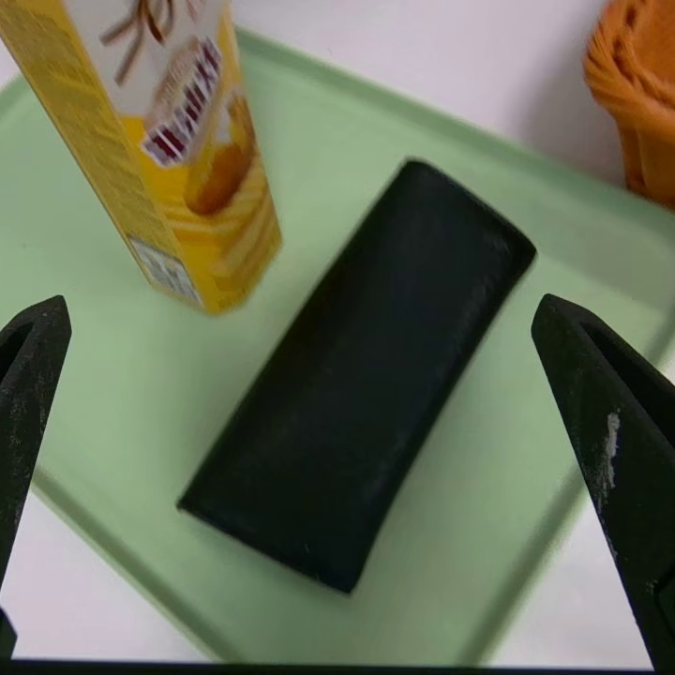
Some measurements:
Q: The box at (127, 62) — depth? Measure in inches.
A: Roughly 7 in.
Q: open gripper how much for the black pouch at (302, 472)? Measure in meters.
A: 0.07 m, roughly.
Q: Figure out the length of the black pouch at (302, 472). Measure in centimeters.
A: Roughly 17 cm at its longest.
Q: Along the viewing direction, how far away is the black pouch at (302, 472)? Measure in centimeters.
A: It's roughly 22 cm from the lens.
